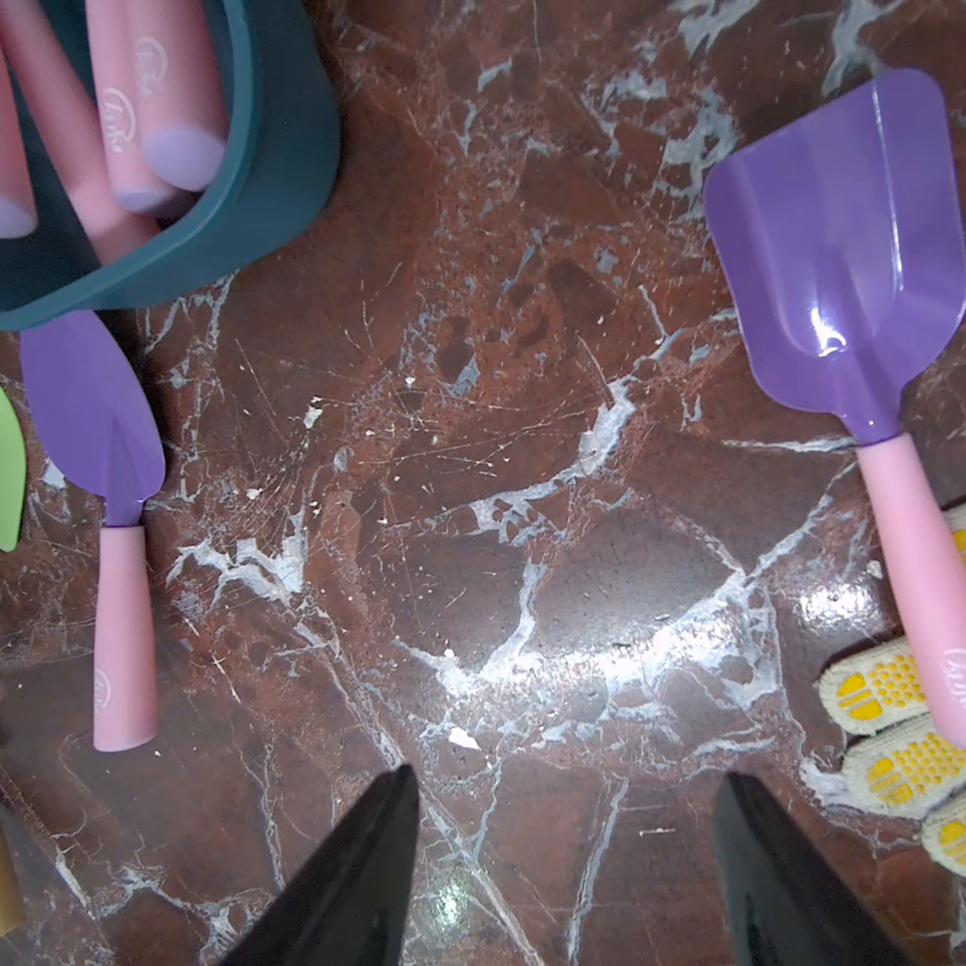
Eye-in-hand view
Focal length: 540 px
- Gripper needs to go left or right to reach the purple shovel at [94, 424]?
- Left
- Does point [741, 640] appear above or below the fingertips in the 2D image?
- Above
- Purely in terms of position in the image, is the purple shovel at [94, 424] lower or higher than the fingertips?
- Higher
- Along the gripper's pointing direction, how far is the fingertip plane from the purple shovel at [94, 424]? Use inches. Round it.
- 7 inches
